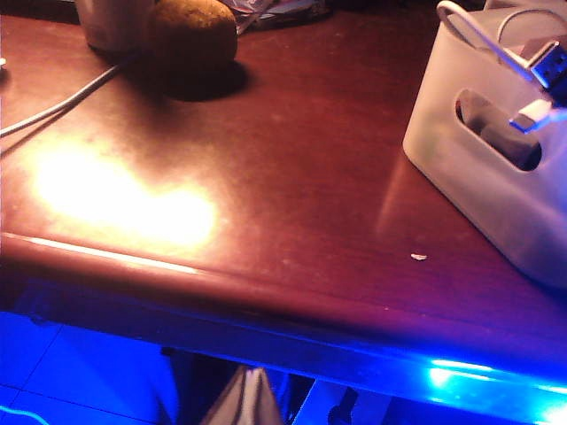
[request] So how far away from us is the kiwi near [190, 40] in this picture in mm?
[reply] ~310 millimetres
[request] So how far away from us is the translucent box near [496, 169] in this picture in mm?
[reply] ~206 millimetres
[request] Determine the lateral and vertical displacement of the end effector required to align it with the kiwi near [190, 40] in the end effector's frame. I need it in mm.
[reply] Left: 70 millimetres and up: 46 millimetres
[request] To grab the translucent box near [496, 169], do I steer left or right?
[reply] Right
